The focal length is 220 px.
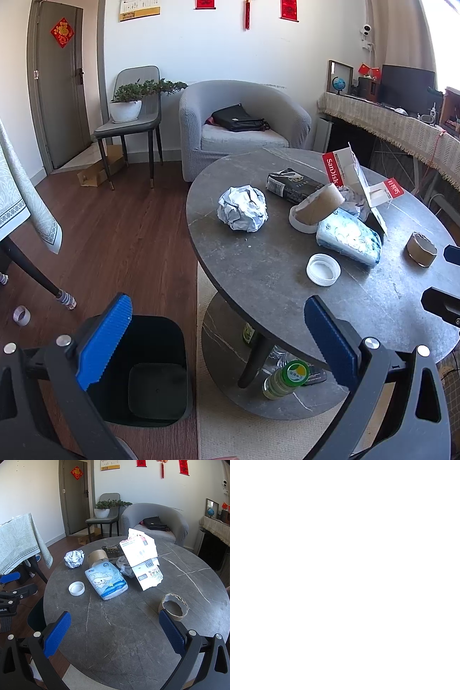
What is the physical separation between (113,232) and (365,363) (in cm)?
113.3

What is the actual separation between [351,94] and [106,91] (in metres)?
2.025

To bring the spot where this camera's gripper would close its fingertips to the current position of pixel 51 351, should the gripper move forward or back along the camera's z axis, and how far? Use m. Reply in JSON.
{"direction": "back", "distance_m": 0.080}

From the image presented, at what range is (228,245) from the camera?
20.8 centimetres

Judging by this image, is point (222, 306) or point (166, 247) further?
point (166, 247)

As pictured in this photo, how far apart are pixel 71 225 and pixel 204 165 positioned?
85.0 centimetres

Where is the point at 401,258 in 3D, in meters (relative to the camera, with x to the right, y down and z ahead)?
(0.212, 0.034, 0.205)

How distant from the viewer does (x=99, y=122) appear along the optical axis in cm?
225.0

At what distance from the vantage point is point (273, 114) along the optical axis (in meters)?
1.224

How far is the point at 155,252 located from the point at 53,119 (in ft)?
6.714

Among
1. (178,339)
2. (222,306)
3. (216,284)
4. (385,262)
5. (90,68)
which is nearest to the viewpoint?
(216,284)

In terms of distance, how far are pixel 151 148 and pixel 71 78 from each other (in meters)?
1.834

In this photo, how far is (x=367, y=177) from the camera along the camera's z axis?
395mm

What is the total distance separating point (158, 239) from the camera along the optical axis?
3.202ft

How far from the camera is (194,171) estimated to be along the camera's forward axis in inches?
45.23

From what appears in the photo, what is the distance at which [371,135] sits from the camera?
1.368 m

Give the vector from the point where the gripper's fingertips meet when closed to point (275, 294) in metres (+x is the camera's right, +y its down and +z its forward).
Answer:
(0.045, 0.014, 0.037)

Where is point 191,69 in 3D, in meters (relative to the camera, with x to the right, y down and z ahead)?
(-0.259, -1.191, 1.275)

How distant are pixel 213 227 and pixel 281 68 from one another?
1.708m

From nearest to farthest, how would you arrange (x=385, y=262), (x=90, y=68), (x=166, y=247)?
(x=385, y=262) → (x=166, y=247) → (x=90, y=68)

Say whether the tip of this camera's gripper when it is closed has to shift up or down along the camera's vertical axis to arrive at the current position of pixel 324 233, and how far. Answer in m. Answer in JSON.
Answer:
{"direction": "up", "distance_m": 0.034}

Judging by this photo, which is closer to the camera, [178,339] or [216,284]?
[216,284]

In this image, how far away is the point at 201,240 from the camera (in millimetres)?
212

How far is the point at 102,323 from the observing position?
74 millimetres

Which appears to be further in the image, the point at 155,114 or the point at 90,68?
the point at 90,68

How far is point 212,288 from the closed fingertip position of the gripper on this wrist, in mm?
682

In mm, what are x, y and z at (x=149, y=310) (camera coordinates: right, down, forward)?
(-279, 283, 686)
